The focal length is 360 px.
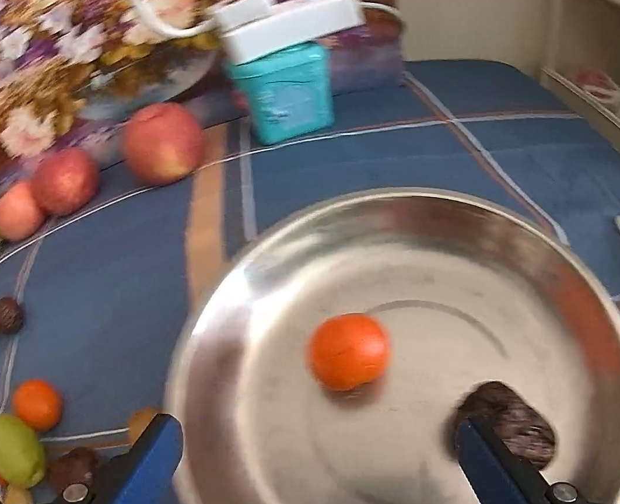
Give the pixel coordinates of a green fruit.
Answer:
(14,450)

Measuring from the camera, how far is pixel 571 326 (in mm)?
154

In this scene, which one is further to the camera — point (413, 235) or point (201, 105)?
point (201, 105)

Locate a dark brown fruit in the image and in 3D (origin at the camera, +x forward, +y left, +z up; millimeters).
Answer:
(517, 423), at (115, -85, -66)

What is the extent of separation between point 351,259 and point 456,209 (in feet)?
0.229

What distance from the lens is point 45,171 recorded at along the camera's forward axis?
0.969ft

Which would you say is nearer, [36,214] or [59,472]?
[59,472]

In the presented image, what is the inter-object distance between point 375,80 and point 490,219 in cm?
24.7

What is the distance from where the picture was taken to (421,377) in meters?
0.165

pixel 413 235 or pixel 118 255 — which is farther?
pixel 118 255

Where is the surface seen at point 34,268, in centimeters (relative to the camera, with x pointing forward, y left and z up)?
(27.8, 27.1, -0.2)

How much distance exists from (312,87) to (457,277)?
0.201 m

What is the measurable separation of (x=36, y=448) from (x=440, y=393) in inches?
9.08

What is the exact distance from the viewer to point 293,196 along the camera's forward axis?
25.6cm

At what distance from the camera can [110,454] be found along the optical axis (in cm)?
15.8

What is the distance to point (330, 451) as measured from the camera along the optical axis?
0.148 metres

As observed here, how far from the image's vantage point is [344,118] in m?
0.332

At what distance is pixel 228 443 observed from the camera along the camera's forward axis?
0.149 metres

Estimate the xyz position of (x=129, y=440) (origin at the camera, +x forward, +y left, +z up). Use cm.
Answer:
(16.4, 10.5, -10.2)

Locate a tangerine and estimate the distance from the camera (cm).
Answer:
(38, 402), 16.5 cm
